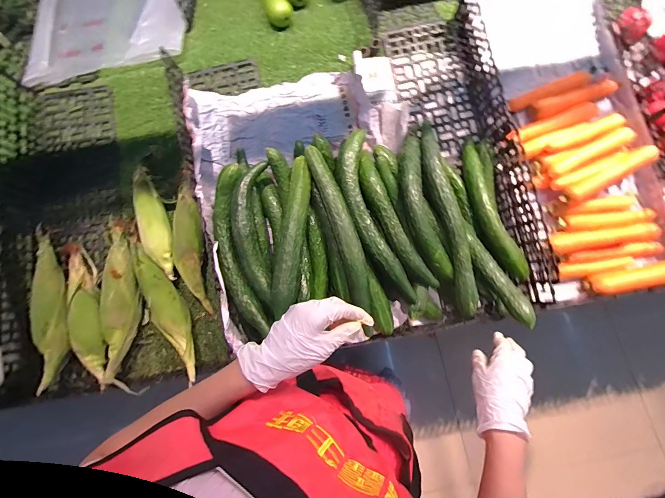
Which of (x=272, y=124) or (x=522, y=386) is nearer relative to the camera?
(x=522, y=386)

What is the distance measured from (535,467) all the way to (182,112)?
63.66 inches

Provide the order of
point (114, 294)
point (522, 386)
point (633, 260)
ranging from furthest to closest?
1. point (633, 260)
2. point (114, 294)
3. point (522, 386)

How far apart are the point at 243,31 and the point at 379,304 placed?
771 mm

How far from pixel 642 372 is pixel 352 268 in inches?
59.22

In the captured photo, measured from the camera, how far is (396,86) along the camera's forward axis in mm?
796

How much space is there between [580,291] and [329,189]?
623 millimetres

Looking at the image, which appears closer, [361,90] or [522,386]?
[522,386]

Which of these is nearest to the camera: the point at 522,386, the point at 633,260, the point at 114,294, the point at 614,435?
the point at 522,386

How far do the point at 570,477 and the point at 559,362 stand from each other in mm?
432

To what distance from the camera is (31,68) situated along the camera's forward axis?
0.746m

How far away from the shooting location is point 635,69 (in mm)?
734

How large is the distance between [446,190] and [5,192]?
887mm

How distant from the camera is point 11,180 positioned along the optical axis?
0.646 m

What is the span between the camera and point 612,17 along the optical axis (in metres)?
0.767

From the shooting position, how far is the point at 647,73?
2.400 ft

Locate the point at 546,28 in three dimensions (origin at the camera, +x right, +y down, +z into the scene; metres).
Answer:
(0.541, -0.559, 0.813)

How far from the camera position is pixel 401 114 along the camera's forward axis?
753 millimetres

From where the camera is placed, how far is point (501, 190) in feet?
2.481

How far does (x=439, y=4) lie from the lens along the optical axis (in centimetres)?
81.4

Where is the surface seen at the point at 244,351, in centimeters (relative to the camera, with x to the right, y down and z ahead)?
(-10.2, 11.9, 37.3)

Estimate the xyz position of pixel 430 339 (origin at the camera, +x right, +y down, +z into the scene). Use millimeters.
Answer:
(500, 464, 1638)

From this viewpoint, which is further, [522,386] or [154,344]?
[154,344]
